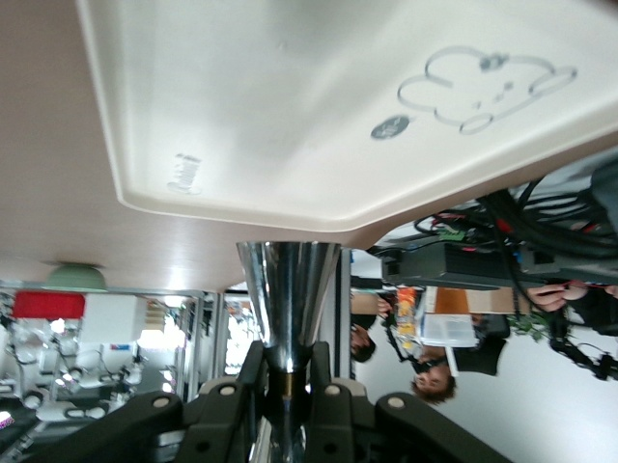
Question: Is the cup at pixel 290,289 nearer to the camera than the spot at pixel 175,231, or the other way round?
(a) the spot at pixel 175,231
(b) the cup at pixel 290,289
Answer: (b) the cup at pixel 290,289

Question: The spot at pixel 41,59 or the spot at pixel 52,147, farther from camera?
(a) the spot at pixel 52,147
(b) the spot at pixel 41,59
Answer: (a) the spot at pixel 52,147

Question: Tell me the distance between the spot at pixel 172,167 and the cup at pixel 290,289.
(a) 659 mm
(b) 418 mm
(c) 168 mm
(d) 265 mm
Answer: (c) 168 mm

